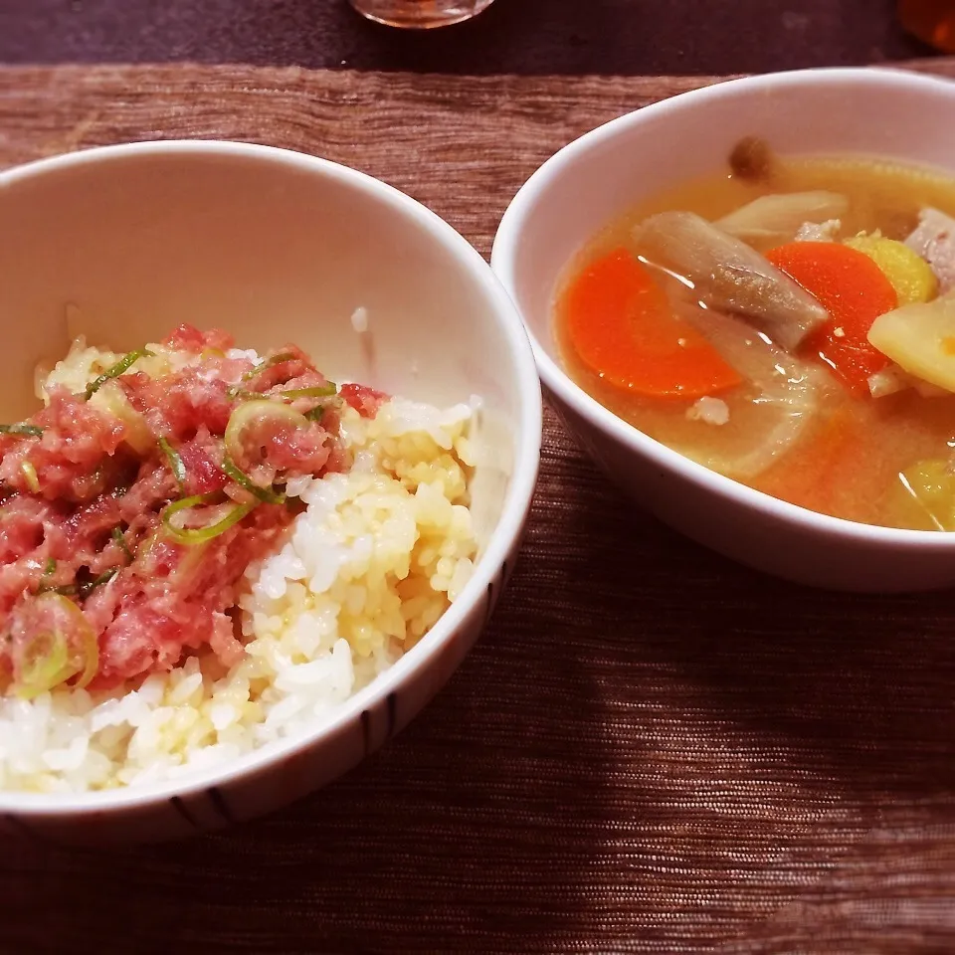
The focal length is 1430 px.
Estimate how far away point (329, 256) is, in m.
0.277
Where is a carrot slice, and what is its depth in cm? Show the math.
Location: (639, 334)
Opposite edges: (575, 281), (716, 392)
Apparent size = √((716 - 575)² + (392 - 281)²) = 179 px
Actual size ≈ 3.7 cm
Distance = focal length · actual size / apparent size = 1430 · 3.7 / 179 = 29.6 cm
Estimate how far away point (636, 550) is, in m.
0.277
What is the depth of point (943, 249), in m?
0.311
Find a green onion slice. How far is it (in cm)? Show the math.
Location: (58, 649)
Opposite edges: (38, 695), (75, 604)
Apparent size = √((75 - 38)² + (695 - 604)²) = 98 px
Actual size ≈ 1.6 cm
Distance = focal length · actual size / apparent size = 1430 · 1.6 / 98 = 23.3 cm
